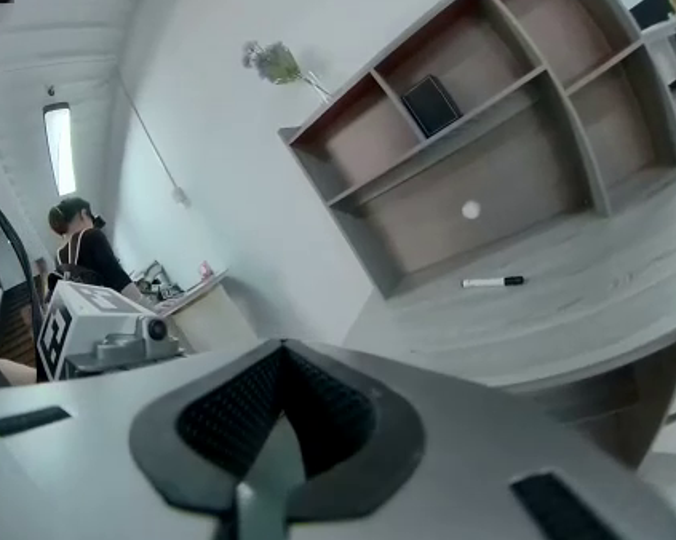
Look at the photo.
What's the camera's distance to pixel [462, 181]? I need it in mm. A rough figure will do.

That's 561 millimetres.

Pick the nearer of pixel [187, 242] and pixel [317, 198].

Pixel [317, 198] is in front.

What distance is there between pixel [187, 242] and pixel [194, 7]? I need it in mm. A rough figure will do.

~1335 millimetres

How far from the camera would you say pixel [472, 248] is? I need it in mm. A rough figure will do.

About 634 millimetres from the camera.

